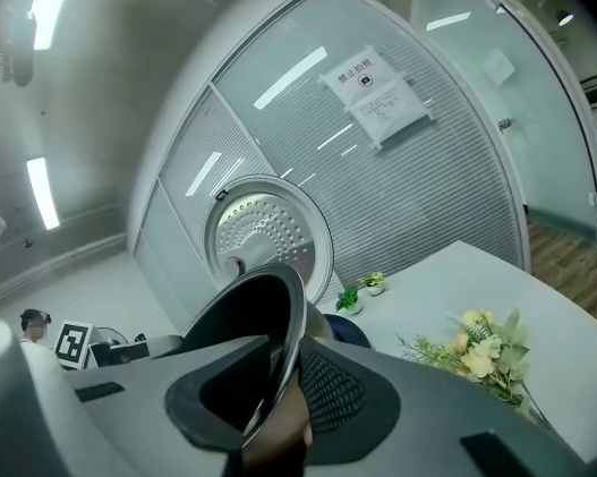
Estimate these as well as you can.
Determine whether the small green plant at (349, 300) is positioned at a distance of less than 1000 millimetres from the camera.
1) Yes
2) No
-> 1
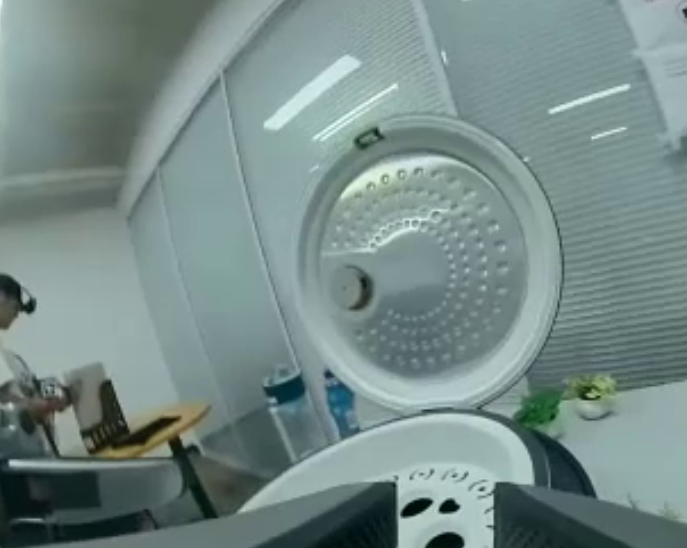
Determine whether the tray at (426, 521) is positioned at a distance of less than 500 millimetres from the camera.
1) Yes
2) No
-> 1
